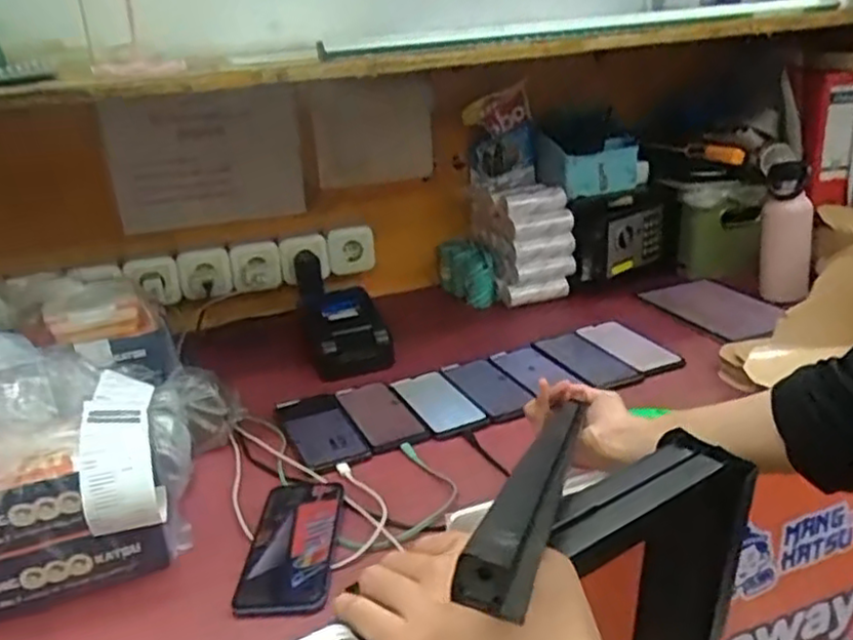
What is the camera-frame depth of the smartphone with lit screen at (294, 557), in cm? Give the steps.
Edges: (300, 481), (278, 615)
True span across the view ≈ 12.6 cm
Apparent span = √((300 - 278)² + (615 - 481)²) = 136 px
Focal length ≈ 710 px
Distance from the camera = focal length · true span / apparent span = 710 · 12.6 / 136 = 65.8 cm
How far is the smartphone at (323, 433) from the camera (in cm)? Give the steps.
Edges: (276, 406), (371, 455)
True span across the view ≈ 13.0 cm
Apparent span = √((371 - 276)² + (455 - 406)²) = 107 px
Distance from the camera = focal length · true span / apparent span = 710 · 13.0 / 107 = 86.3 cm
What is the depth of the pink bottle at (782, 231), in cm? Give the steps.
Edges: (790, 160), (782, 304)
True span across the view ≈ 22.7 cm
Apparent span = √((790 - 782)² + (304 - 160)²) = 144 px
Distance from the camera = focal length · true span / apparent span = 710 · 22.7 / 144 = 111.9 cm
